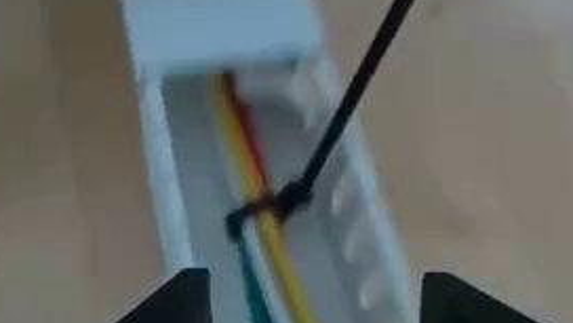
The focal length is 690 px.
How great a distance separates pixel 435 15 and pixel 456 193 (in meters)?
0.074

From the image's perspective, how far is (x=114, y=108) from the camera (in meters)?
0.221

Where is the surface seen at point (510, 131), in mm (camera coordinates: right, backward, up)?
(76, -239, 10)

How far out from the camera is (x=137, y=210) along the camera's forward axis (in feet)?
0.669

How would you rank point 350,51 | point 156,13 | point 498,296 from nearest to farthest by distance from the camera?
point 156,13, point 498,296, point 350,51

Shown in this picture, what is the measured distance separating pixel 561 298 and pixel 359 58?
0.102 meters

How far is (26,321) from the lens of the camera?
0.183 metres

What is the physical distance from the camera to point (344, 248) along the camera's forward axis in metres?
0.205

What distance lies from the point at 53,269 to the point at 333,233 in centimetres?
8.2

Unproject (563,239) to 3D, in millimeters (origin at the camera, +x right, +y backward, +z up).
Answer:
(87, -221, -25)

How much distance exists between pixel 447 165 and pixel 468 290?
134 mm

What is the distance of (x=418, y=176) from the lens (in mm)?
224

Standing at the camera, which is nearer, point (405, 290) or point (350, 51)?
point (405, 290)

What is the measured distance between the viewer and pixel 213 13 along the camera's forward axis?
0.181 metres

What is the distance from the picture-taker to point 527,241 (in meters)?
0.218

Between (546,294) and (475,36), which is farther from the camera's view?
(475,36)

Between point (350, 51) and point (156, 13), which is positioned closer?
point (156, 13)

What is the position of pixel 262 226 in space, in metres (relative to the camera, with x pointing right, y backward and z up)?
(-0.007, -0.197, -0.019)

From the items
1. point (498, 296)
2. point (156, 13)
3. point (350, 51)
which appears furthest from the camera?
point (350, 51)

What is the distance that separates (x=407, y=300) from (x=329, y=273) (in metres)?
0.023

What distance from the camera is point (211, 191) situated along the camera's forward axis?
0.669ft

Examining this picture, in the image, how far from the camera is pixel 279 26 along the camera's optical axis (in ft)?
0.599

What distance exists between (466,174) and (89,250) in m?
0.122
